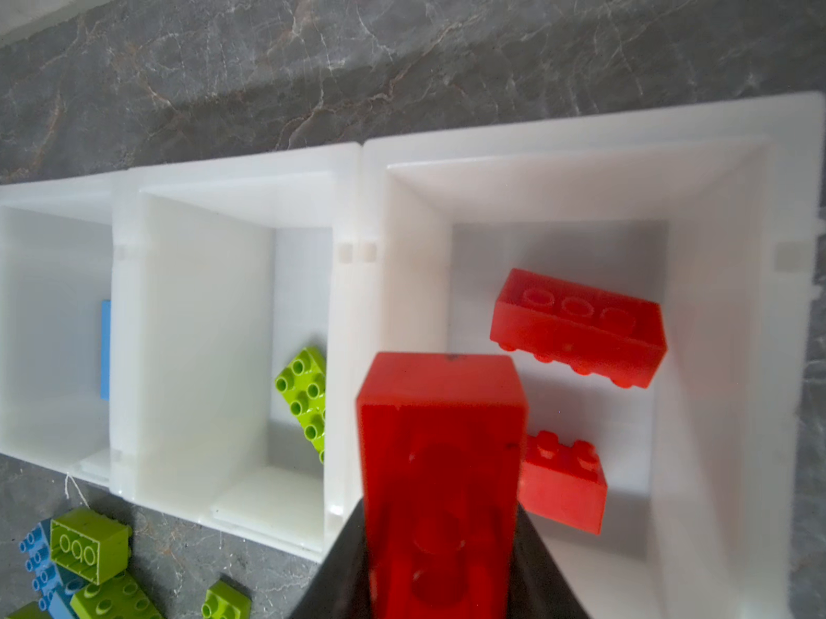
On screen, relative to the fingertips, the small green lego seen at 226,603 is lower.
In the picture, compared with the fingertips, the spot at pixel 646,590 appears lower.
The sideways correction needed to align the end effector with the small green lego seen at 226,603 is 14.4 cm left.
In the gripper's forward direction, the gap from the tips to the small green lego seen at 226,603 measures 6.9 cm.
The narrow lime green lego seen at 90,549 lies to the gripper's left.
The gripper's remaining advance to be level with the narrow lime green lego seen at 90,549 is 10.6 cm.
